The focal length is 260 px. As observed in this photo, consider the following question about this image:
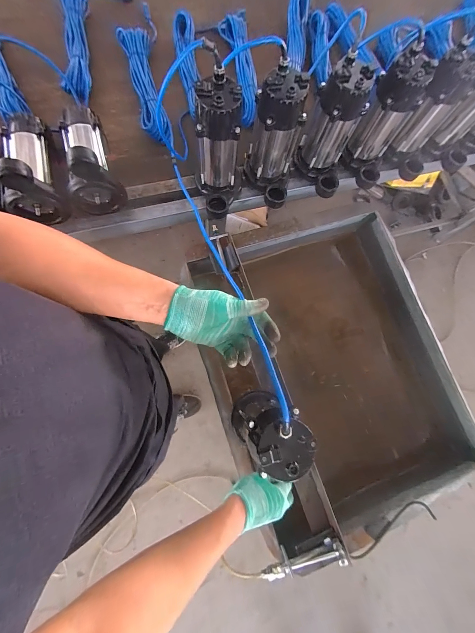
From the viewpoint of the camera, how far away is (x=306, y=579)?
1.184 metres

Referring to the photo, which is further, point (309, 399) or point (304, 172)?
point (309, 399)

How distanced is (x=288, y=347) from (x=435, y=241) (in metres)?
1.345

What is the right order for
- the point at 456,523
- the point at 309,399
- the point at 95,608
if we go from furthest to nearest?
the point at 456,523 → the point at 309,399 → the point at 95,608

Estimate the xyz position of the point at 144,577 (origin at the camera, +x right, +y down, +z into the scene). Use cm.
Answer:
(-11.7, 32.7, 32.9)

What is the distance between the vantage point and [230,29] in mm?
758

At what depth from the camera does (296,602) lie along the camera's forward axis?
116.8 cm

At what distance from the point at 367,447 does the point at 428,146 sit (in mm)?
889

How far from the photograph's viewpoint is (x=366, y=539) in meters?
0.566

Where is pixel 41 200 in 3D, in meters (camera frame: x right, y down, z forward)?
(-0.420, -0.248, 0.563)

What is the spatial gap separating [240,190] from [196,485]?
1283 millimetres

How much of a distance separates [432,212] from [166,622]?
80.02 inches

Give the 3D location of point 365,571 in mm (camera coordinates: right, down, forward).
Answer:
(581, 1157, 1191)

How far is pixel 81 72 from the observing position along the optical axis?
27.31 inches

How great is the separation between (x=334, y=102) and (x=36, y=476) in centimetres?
74.7

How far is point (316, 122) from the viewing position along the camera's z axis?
0.622m

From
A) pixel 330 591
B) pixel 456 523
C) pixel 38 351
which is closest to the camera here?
pixel 38 351

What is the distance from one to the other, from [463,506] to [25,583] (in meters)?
1.897

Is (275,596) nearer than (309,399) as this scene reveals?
No

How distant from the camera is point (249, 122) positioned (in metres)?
0.726

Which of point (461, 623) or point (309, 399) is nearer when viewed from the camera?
point (309, 399)

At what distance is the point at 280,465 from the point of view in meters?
0.370

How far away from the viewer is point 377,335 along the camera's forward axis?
81.3 centimetres
